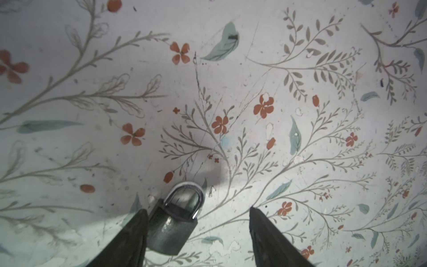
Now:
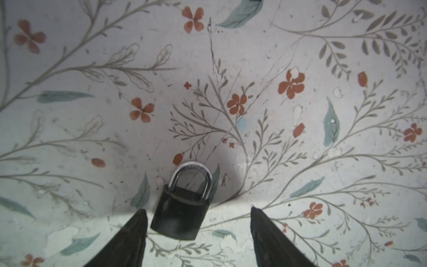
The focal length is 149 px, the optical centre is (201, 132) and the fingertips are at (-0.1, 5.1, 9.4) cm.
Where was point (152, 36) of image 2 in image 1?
[142, 67]
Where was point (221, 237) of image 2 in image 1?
[210, 243]
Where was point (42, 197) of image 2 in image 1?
[22, 231]
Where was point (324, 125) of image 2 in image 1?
[289, 138]
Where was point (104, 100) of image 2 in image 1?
[93, 127]
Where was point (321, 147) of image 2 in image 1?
[288, 156]
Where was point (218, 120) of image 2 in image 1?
[204, 139]
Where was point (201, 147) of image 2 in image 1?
[190, 165]
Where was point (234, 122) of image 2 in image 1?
[218, 140]
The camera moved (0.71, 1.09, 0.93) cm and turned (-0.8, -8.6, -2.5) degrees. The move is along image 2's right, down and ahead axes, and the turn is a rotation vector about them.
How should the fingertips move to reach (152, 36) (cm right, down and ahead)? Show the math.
In image 1: (142, 67)
Lens distortion: small
Corrected for the turn = (142, 67) rotated by (0.8, 8.6, 2.5) degrees = (169, 66)
Shift in y = 66 − 36 = 30 px
Pixels from centre = 66 − 132 = -66 px
Depth = (focal length × move down − pixels from centre × move ahead) ÷ shift = (149 × 1.09 − (-66) × 0.93) ÷ 30 = (162.41 − (-61.38)) ÷ 30 = 223.79 ÷ 30 = 7.5 cm
Right of the camera ≈ -2.4 cm
Down from the camera ≈ -4.5 cm
Offset = (right, down, depth) − fingertips = (-2.4, -4.5, 7.5) − (-0.1, 5.1, 9.4) = (-2.3, -9.6, -1.9) cm
Between the fingers? no
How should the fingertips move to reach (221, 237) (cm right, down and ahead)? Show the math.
In image 1: (210, 243)
Lens distortion: small
Corrected for the turn = (210, 243) rotated by (0.8, 8.6, 2.5) degrees = (228, 243)
Shift in x = 228 − 221 = 7 px, too small to triangulate
Estimated depth ≈ 11.7 cm
Right of the camera ≈ 1.6 cm
Down from the camera ≈ 7.7 cm
Offset = (right, down, depth) − fingertips = (1.6, 7.7, 11.7) − (-0.1, 5.1, 9.4) = (1.7, 2.6, 2.3) cm
Between the fingers? no
